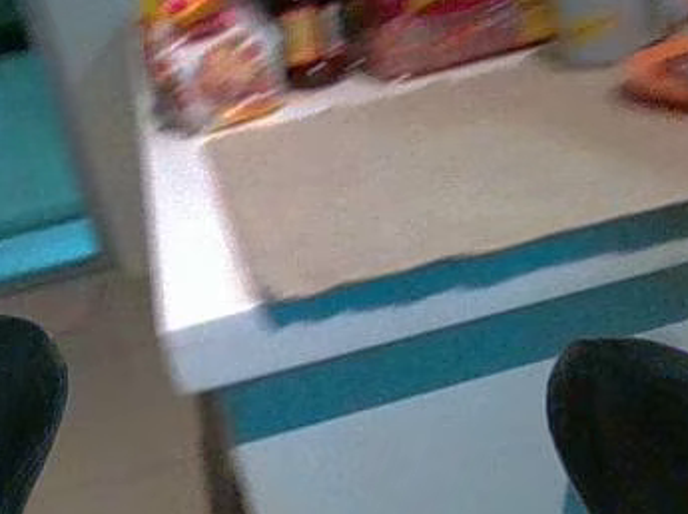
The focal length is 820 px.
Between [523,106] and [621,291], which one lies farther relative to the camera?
[523,106]

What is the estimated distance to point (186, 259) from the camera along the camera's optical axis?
41.0cm

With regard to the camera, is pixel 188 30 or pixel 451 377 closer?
pixel 451 377

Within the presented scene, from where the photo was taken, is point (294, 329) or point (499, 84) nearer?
point (294, 329)

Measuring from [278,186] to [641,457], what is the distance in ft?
1.356

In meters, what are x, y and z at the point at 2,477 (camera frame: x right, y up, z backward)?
(-0.035, -0.023, -0.080)

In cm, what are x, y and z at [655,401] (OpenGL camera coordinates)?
(3.2, -1.5, -8.7)

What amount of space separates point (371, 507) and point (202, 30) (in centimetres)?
38.7

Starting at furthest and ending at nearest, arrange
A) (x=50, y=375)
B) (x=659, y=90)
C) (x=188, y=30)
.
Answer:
(x=188, y=30), (x=659, y=90), (x=50, y=375)

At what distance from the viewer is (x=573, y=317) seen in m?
0.381

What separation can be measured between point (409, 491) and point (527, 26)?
1.378ft

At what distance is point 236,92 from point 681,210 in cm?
35.1

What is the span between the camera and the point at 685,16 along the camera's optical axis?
622 mm

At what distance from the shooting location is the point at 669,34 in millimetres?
601

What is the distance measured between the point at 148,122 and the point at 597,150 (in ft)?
1.320

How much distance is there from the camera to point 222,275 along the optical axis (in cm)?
38.2

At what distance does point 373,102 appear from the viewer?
612mm

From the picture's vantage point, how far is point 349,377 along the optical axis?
1.211ft

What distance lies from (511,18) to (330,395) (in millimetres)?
412

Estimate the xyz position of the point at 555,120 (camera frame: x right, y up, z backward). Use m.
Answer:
(0.124, 0.081, -0.504)

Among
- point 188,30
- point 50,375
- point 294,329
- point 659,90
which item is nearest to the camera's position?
point 50,375

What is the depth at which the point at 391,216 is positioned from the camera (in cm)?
41.0

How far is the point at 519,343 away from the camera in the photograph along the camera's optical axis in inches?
14.91
